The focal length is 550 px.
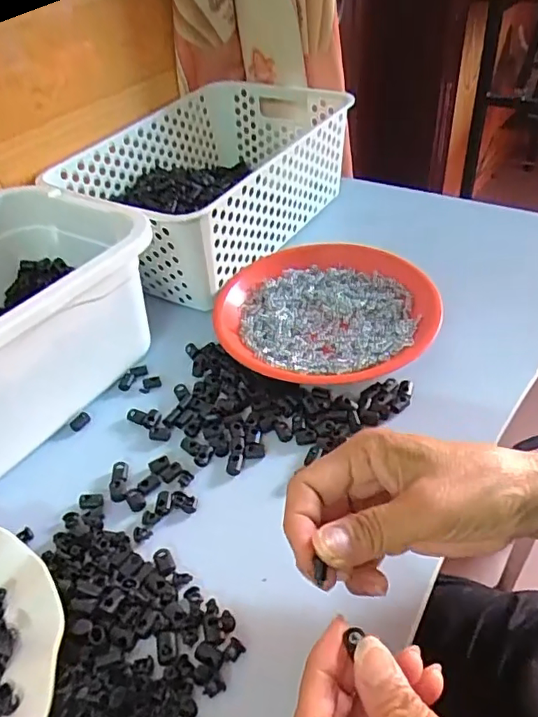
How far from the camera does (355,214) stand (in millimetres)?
674

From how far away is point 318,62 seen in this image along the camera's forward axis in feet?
2.203

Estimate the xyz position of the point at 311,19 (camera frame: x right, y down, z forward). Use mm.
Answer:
(51, -400, 646)

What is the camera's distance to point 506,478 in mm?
263

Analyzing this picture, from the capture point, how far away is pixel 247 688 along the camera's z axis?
0.284 metres

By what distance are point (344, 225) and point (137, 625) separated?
509 mm

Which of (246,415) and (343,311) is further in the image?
(343,311)

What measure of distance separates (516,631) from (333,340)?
28.6cm

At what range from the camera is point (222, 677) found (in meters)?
0.288

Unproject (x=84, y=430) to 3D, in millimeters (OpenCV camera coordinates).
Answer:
(-145, 57, 430)

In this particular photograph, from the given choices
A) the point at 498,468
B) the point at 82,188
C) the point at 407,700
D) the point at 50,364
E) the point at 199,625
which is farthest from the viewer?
the point at 82,188

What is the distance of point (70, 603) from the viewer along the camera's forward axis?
1.017 ft

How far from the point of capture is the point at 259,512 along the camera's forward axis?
36.7cm

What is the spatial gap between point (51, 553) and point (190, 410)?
0.464 ft

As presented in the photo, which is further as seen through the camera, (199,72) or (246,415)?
(199,72)

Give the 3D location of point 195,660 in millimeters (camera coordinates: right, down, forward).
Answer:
(-39, 162, 294)

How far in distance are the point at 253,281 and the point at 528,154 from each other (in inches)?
69.85

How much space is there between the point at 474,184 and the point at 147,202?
1724 millimetres

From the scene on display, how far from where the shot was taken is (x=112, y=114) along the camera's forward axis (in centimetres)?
62.6

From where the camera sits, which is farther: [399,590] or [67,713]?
[399,590]

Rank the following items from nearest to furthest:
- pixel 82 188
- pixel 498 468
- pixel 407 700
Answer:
pixel 407 700 → pixel 498 468 → pixel 82 188

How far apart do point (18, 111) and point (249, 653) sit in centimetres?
50.2

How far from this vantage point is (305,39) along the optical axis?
65.3 cm
